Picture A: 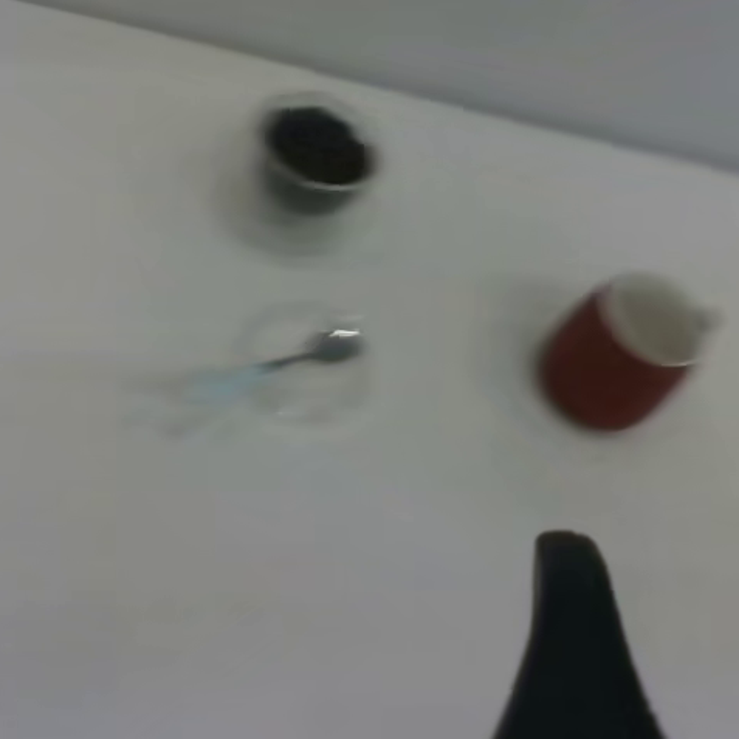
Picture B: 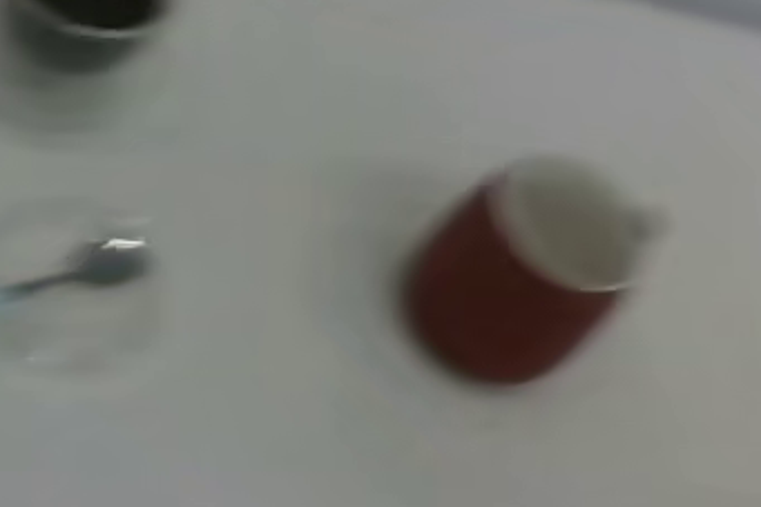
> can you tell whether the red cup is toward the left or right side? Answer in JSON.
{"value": "right"}
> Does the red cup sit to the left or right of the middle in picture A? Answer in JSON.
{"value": "right"}
